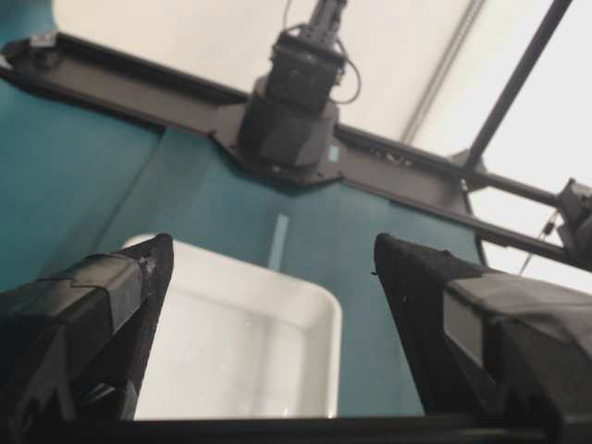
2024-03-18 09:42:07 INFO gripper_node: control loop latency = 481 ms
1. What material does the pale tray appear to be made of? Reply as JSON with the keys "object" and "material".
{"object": "tray", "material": "plastic"}
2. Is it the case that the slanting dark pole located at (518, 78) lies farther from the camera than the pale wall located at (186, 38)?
no
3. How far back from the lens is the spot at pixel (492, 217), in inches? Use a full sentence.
Measured from the camera, the spot at pixel (492, 217) is 40.2 inches away.
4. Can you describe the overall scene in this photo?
A shallow white tray with rounded corners rests on a teal surface, seen between two dark gripper fingers in the foreground. Behind it, a black frame with a central mount and cables runs across the view. The background beyond the frame is pale and bright.
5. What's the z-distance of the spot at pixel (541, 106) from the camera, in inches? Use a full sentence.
Relative to the camera, the spot at pixel (541, 106) sits at a depth of 53.9 inches.
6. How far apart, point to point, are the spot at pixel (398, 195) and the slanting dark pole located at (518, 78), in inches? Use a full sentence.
Measured in 3D, the distance from the spot at pixel (398, 195) to the slanting dark pole located at (518, 78) is 11.0 inches.
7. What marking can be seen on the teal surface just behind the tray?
A short, pale strip
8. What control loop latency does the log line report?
The log line reports a control loop latency of 481 ms.
